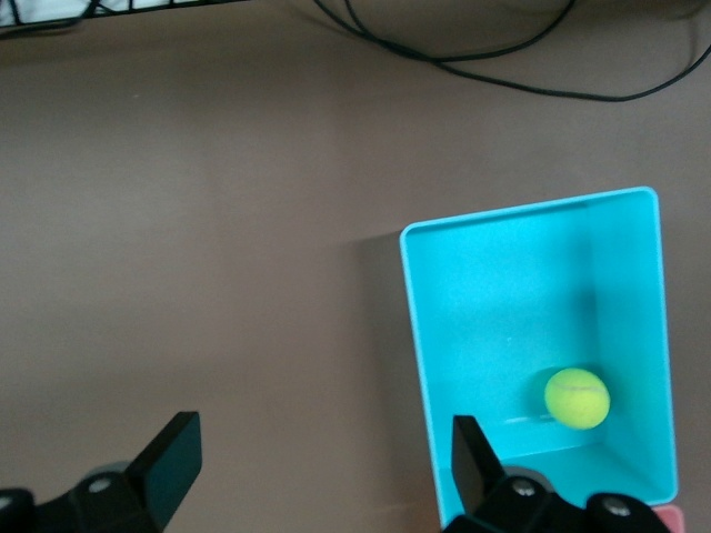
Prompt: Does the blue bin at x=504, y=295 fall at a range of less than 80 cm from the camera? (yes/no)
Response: Yes.

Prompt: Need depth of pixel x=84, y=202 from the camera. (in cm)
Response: Roughly 47.0 cm.

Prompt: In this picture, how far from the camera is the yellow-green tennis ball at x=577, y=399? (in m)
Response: Roughly 0.461 m.

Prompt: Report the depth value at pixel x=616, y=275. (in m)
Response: Roughly 0.458 m.

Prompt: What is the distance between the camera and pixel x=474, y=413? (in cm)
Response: Roughly 51.8 cm.

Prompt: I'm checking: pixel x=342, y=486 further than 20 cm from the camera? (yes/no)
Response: Yes.

